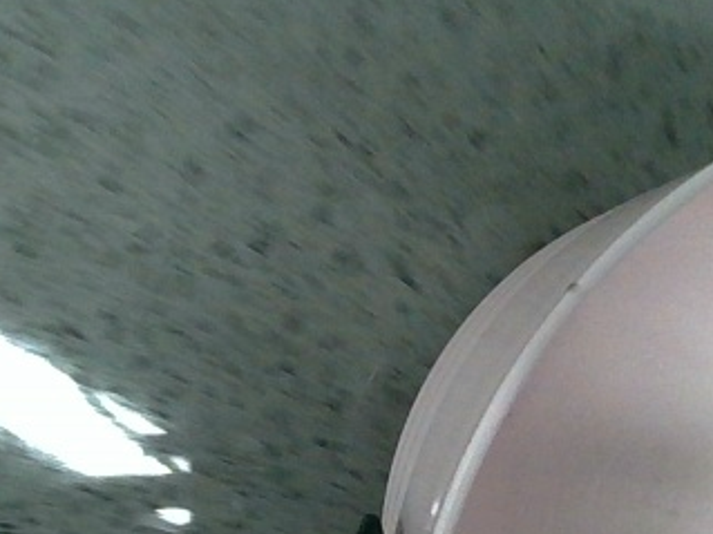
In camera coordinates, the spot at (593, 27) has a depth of 0.16 m.
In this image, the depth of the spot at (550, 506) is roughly 0.14 m.
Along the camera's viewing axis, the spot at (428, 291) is 0.15 m out.
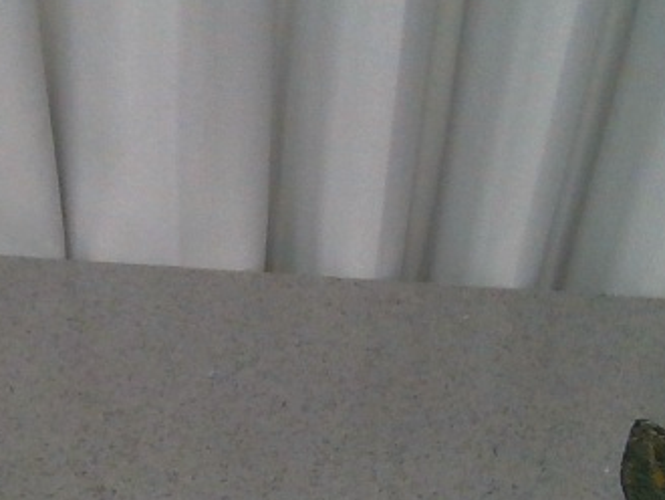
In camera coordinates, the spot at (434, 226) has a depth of 0.73 m.
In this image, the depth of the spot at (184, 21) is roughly 0.57 m.
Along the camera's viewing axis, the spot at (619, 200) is 0.72 m out.
